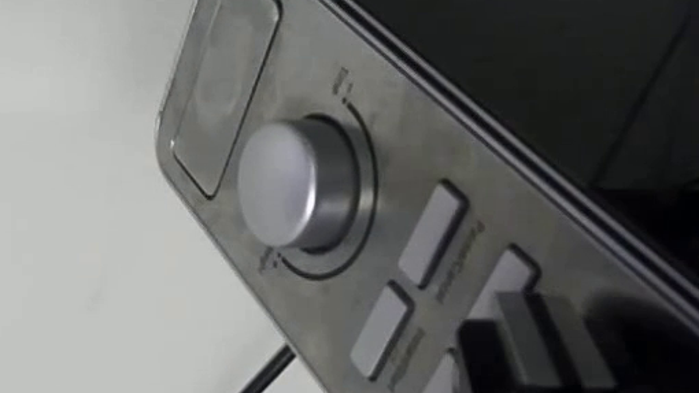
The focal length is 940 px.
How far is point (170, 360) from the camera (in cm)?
37.8
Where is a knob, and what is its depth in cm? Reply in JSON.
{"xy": [287, 186], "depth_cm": 21.4}
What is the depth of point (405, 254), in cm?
20.2
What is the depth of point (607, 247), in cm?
16.5
